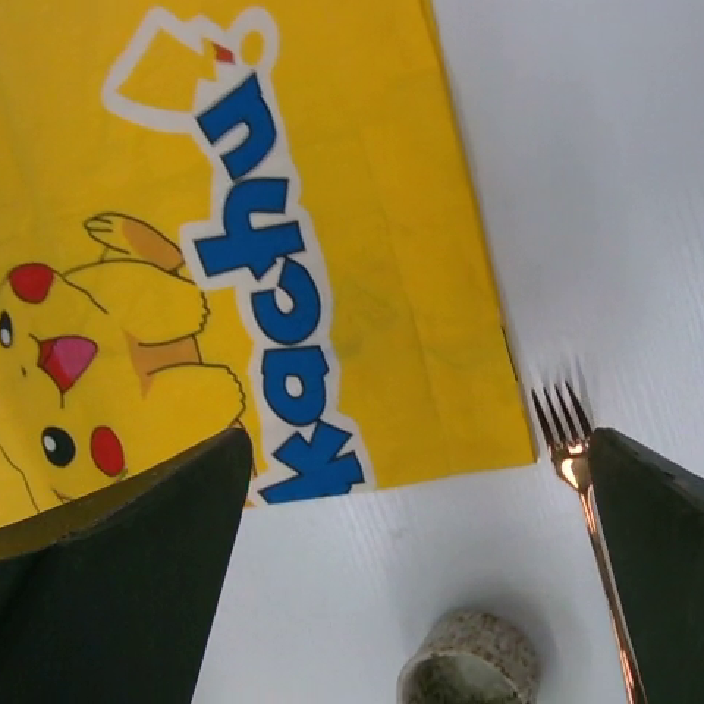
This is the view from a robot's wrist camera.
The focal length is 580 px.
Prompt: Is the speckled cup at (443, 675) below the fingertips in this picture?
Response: Yes.

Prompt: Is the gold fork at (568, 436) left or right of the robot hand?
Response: Pretty sure it's right.

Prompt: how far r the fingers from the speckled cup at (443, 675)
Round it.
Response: Something like 24 cm.

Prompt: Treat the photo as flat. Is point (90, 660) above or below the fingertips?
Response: Point (90, 660) appears below the fingertips in the photo.

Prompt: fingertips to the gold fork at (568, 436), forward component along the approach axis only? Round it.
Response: About 7 cm along the axis.

